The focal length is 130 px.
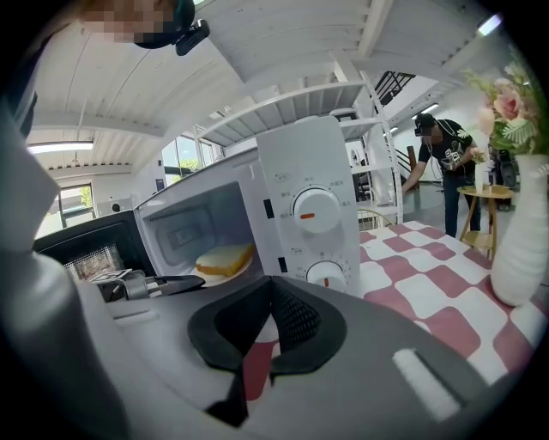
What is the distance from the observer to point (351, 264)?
11.6 cm

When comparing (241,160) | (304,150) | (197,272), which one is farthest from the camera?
(197,272)

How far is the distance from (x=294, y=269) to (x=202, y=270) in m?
0.22

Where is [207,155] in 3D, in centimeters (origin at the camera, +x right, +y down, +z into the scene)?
(-302.9, -267.1, 526.2)

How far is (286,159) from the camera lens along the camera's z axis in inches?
4.30

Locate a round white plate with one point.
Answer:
(220, 280)

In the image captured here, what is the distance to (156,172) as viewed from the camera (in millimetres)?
3339

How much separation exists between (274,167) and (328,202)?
0.06 m

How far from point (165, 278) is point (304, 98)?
1.62m

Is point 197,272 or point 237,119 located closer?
point 197,272

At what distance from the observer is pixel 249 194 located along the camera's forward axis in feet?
0.52

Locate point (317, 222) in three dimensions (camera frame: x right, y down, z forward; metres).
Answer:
(0.035, 0.007, 0.099)

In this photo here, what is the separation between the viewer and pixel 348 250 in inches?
4.49

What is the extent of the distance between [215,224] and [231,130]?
56.26 inches

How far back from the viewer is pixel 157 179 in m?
3.38

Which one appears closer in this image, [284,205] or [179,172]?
[284,205]

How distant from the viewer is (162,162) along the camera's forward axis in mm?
3560

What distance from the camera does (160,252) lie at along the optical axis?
0.26 metres
